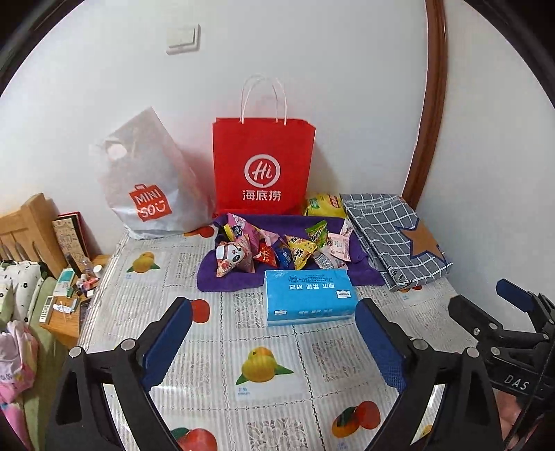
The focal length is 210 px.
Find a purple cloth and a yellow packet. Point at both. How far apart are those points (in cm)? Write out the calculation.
Purple cloth: at (361, 274), depth ≈ 41.6 cm
Yellow packet: at (301, 248), depth ≈ 44.9 cm
Difference across the image ≈ 13.6 cm
Depth difference = 44.9 - 41.6 = 3.3 cm
Total distance = √(difference across the image² + depth difference²) = √(13.6² + 3.3²) = 14.0 cm
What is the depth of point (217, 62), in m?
0.389
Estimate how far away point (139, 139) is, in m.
0.315
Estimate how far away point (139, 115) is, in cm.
29.3
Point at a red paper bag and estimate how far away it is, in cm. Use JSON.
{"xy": [263, 157], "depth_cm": 46.2}
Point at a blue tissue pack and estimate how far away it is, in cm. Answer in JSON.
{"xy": [301, 296], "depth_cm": 33.2}
